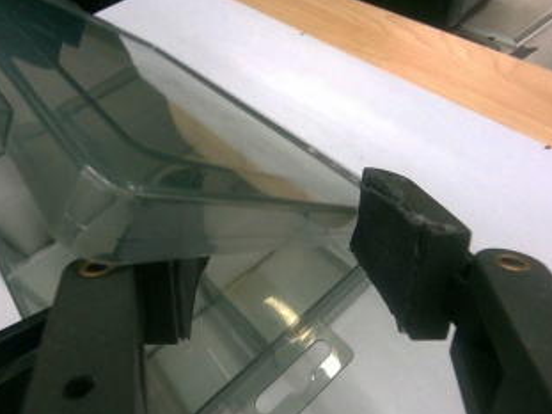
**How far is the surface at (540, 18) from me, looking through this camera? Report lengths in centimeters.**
153.8 cm

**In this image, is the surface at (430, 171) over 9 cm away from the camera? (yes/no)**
yes

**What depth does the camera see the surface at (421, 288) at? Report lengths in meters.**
0.075 m

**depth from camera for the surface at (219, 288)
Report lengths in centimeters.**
18.8 cm

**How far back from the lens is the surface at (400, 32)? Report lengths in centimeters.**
35.1 cm

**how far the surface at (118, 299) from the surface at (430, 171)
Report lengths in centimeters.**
20.1 cm

